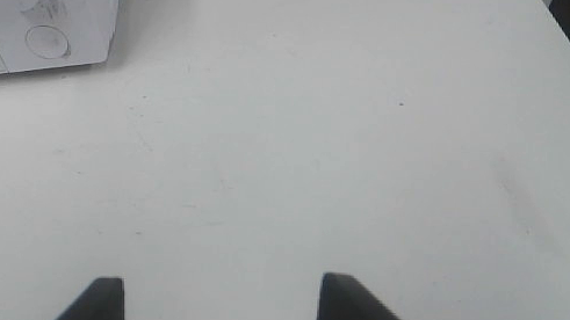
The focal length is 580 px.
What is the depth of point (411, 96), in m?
0.479
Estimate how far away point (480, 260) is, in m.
0.379
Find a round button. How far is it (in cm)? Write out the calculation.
Position in the image: (48, 43)
Opposite edges: (27, 42), (67, 42)
Apparent span = 67 - 27 = 40 px
Actual span ~ 3.5 cm
Depth = focal length * actual span / apparent span = 580 * 3.5 / 40 = 50.8 cm
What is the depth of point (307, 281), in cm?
38.4
